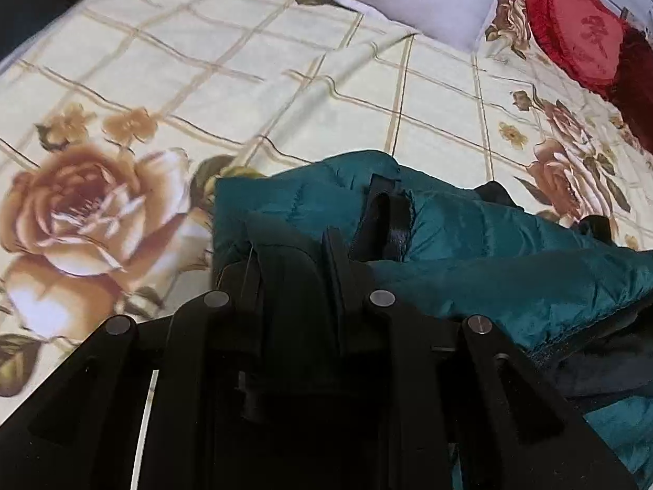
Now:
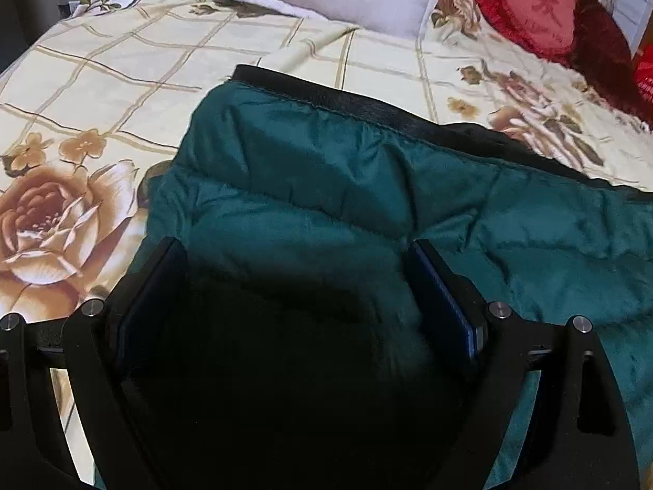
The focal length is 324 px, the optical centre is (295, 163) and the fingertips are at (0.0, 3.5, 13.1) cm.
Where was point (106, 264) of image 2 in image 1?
[155, 264]
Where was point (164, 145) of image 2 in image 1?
[220, 137]
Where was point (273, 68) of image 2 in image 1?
[337, 68]
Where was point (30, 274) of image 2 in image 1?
[66, 262]
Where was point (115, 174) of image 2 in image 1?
[165, 163]
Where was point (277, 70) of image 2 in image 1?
[340, 70]
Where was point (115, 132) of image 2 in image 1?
[166, 116]
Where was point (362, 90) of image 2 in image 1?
[421, 105]
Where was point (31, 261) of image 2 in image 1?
[68, 248]
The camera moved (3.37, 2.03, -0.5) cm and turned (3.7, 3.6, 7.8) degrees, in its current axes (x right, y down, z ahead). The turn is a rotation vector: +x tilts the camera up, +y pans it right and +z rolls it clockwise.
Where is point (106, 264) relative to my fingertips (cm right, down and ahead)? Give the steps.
Same point in image 1: (155, 264)
Lens distortion: too large to triangulate
Depth ≈ 17.4 cm
Right of the camera ≈ -12.1 cm
Down from the camera ≈ 6.4 cm
Offset = (right, down, depth) - fingertips = (-12.1, 6.4, 17.4) - (0.0, 3.5, 13.1) = (-12.1, 2.9, 4.3) cm
If I closed now, would that point be between the fingertips? no
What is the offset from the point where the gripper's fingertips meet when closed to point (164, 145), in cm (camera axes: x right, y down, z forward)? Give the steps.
Same point in image 1: (220, 137)
Lens distortion: too large to triangulate
Depth ≈ 26.2 cm
Right of the camera ≈ -11.2 cm
Down from the camera ≈ -1.6 cm
Offset = (right, down, depth) - fingertips = (-11.2, -1.6, 26.2) - (0.0, 3.5, 13.1) = (-11.2, -5.1, 13.1) cm
If I closed now, would that point be between the fingertips? no
